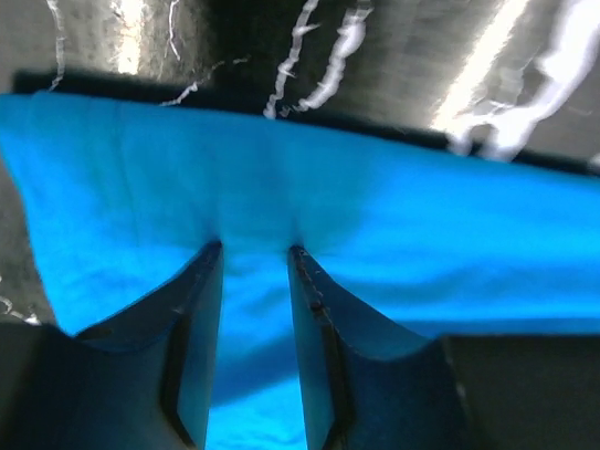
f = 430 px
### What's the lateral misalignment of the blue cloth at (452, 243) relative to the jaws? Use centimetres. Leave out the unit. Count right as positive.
6.3

